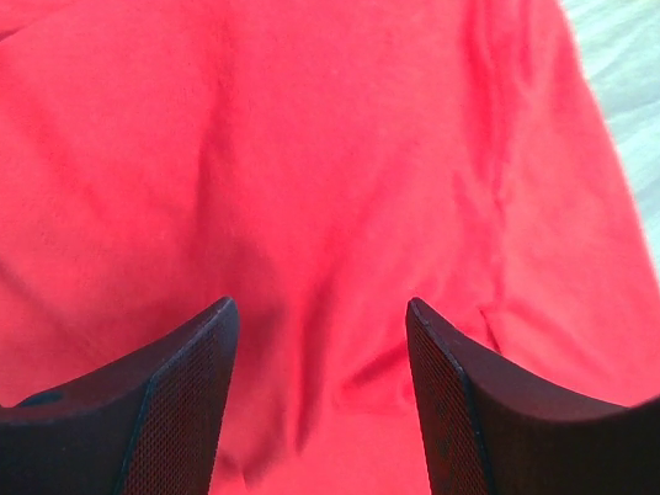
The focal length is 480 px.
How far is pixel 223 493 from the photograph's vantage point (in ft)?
0.63

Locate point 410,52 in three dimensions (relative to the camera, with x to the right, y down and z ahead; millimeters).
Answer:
(33, -80, 197)

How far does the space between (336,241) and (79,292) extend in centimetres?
9.4

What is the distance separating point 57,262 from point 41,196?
21mm

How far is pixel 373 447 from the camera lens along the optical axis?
0.22 m

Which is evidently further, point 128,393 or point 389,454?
point 389,454

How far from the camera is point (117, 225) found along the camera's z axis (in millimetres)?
160

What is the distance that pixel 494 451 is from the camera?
6.3cm

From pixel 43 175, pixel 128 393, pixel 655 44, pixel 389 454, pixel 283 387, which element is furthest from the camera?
pixel 655 44

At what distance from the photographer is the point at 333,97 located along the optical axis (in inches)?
7.30

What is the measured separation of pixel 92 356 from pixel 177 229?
51 millimetres

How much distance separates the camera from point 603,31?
0.24 meters

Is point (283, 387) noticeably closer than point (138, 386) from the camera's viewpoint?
No

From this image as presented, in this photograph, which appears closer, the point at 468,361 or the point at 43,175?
the point at 468,361

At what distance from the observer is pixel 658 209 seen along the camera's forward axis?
0.28 m

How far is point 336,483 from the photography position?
8.42 inches

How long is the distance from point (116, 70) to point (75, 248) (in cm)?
5.8

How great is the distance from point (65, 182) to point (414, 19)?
145mm

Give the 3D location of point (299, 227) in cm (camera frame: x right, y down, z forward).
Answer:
(-1.2, -0.8, 18.7)

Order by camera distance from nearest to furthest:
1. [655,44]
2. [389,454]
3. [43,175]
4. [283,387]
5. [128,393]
[128,393]
[43,175]
[283,387]
[389,454]
[655,44]

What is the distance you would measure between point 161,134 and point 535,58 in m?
0.17

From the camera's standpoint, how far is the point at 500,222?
0.23m

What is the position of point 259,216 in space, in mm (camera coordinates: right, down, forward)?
(-26, -12, 180)
